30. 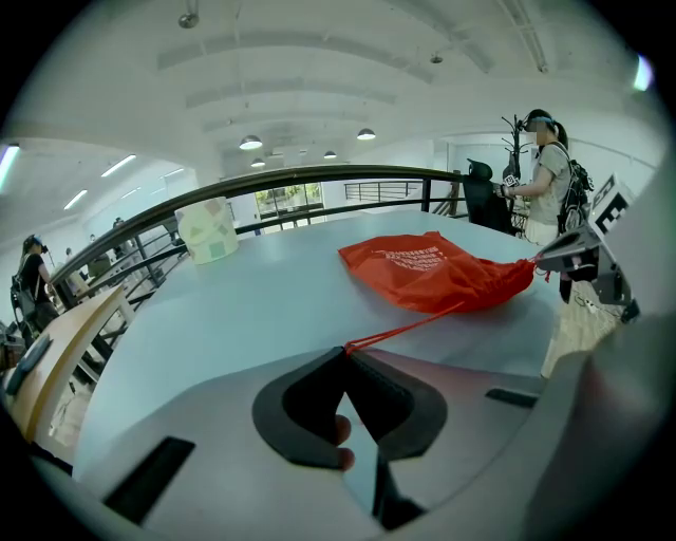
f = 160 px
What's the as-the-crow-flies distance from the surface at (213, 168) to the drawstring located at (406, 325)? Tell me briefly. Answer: roughly 6.60 m
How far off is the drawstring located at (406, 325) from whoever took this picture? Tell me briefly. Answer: The depth is 0.18 m.
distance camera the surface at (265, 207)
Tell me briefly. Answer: Roughly 5.62 m from the viewpoint.
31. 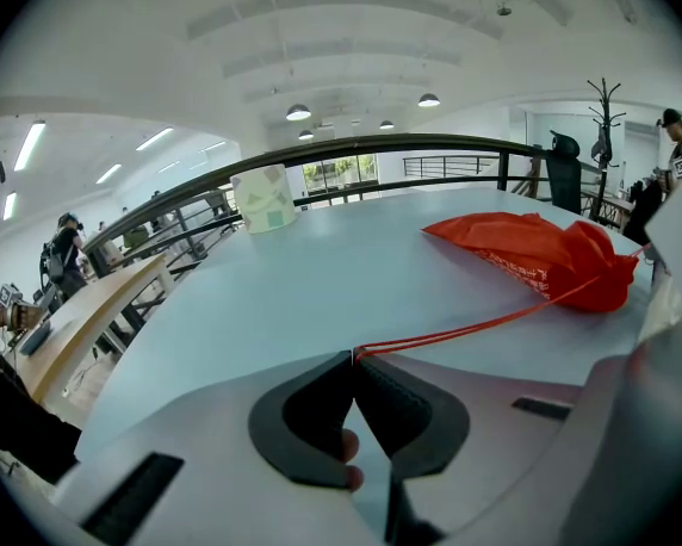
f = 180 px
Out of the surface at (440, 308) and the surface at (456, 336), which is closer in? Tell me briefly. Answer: It's the surface at (456, 336).
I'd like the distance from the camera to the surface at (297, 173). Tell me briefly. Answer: That's 5.78 m.
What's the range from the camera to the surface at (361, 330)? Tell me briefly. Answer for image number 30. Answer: The depth is 0.18 m.
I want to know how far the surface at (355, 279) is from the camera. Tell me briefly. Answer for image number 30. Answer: About 0.28 m.
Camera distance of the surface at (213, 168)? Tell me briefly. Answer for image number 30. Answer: The surface at (213, 168) sits about 3.93 m away.
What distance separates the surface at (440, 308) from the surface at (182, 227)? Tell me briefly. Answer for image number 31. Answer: It's about 2.75 m.
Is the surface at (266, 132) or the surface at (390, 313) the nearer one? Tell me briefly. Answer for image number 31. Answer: The closer one is the surface at (390, 313).
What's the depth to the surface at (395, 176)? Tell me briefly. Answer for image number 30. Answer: Maybe 0.89 m.
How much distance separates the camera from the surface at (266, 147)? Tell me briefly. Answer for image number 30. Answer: It's about 4.43 m away.
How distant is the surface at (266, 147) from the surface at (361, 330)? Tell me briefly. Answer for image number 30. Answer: They're about 6.53 m apart.
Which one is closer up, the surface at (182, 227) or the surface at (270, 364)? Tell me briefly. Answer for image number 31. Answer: The surface at (270, 364) is in front.
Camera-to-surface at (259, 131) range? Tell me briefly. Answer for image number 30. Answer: Its depth is about 3.72 m.
